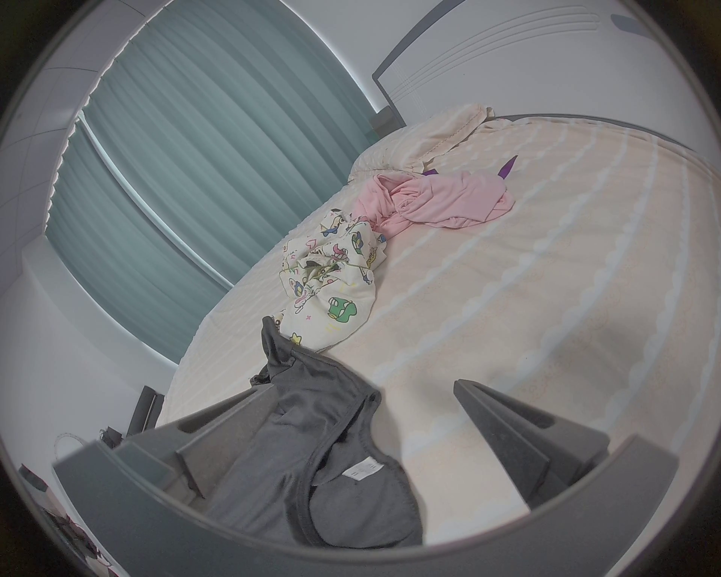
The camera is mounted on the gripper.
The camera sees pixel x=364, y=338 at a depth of 24.6 centimetres.
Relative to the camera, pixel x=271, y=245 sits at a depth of 147.9 centimetres.
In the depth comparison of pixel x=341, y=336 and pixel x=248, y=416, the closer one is pixel x=248, y=416.
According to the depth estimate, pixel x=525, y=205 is 21.5 centimetres from the camera.
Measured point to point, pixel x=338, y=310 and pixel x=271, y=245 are 144.4 centimetres apart.
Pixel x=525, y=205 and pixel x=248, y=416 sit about 36.4 centimetres from each other.
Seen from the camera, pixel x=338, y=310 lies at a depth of 26.8 centimetres.
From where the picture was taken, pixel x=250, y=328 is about 51.3 centimetres away.
